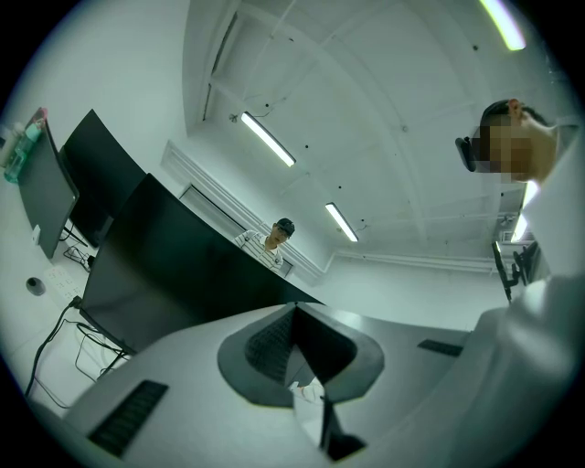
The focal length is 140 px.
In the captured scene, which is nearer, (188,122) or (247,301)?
(247,301)

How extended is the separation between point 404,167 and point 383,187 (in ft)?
2.126

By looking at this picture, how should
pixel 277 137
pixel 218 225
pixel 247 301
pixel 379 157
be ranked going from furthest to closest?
pixel 218 225 → pixel 277 137 → pixel 379 157 → pixel 247 301

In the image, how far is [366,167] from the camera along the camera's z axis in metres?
2.173

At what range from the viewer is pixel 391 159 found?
1673mm

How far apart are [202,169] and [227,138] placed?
3.945ft

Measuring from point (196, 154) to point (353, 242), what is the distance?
4.820m

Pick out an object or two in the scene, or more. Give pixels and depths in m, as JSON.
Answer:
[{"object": "ceiling lights", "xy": [267, 139], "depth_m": 1.999}]

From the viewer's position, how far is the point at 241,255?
0.268m

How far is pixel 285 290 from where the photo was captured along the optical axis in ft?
1.030

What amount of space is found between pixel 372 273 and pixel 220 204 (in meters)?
4.147

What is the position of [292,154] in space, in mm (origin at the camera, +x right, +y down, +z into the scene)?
(12, -1672, 2664)

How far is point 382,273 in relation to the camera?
119.12 inches

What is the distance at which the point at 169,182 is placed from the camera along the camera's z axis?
238.9cm

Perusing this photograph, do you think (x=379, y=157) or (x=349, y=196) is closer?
(x=379, y=157)

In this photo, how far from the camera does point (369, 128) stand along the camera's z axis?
5.231 ft

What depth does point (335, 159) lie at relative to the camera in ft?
7.759

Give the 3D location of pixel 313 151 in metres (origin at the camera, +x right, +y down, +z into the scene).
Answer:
(0.406, -1.632, 2.453)
